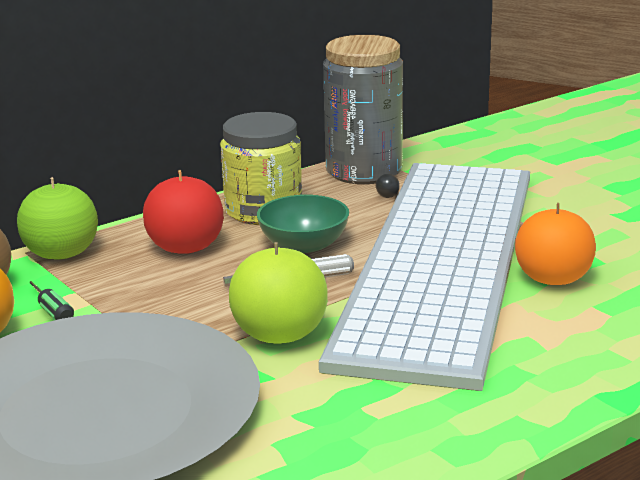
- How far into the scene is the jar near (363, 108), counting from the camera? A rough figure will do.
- 124 cm
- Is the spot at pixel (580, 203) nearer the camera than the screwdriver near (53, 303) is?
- no
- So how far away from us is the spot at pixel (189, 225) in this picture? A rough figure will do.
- 109 cm
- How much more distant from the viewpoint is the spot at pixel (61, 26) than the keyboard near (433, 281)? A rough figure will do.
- 44 cm
